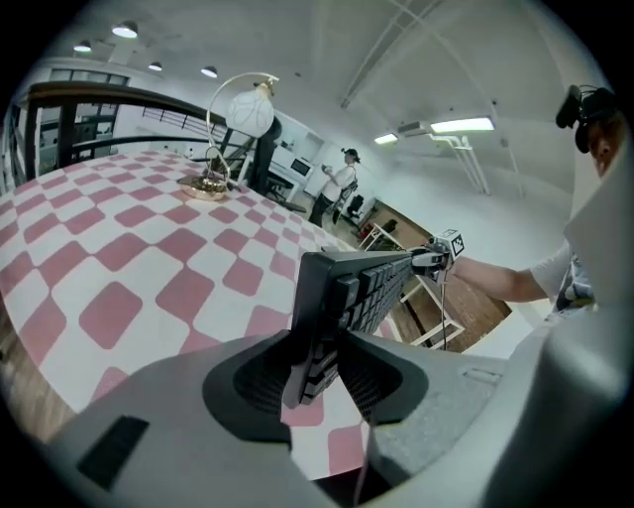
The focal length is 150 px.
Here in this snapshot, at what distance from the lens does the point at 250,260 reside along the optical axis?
0.315 meters

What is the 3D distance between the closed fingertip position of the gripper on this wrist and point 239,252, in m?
0.277

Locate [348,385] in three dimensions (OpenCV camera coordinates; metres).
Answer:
(0.020, 0.082, 0.076)

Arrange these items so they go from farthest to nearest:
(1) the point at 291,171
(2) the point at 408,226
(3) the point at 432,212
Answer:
1. (2) the point at 408,226
2. (3) the point at 432,212
3. (1) the point at 291,171

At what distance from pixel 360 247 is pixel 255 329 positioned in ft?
13.262

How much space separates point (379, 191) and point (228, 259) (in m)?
6.382

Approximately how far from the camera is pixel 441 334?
193.3cm

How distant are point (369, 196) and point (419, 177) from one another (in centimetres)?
216.5

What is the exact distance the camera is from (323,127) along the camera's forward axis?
4.380 m

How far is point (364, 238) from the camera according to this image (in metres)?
4.524

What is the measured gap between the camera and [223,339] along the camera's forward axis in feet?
0.551

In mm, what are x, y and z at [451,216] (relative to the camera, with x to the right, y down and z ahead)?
(2884, -836, 2521)

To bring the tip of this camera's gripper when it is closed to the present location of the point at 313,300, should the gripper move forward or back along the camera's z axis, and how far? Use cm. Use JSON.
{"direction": "back", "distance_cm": 3.6}

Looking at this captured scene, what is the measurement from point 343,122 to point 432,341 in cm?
667.1

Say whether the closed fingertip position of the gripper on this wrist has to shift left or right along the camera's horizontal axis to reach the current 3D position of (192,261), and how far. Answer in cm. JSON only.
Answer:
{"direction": "left", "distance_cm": 22.8}

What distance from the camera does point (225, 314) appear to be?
197mm

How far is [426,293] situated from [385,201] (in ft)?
11.669

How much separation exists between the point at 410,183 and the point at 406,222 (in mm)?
1477

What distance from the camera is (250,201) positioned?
0.542 m

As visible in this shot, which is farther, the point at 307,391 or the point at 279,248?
the point at 279,248

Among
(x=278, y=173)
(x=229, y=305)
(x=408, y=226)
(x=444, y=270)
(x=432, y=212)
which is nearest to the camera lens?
(x=229, y=305)

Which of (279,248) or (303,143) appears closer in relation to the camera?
(279,248)

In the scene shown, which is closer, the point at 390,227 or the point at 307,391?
the point at 307,391

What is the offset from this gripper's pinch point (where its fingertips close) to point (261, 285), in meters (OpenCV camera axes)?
(-0.116, 0.004, 0.171)

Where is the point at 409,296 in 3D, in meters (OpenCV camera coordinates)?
(1.896, 0.821, 2.716)

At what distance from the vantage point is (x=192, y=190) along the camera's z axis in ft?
1.141

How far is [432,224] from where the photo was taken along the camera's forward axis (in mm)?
2934
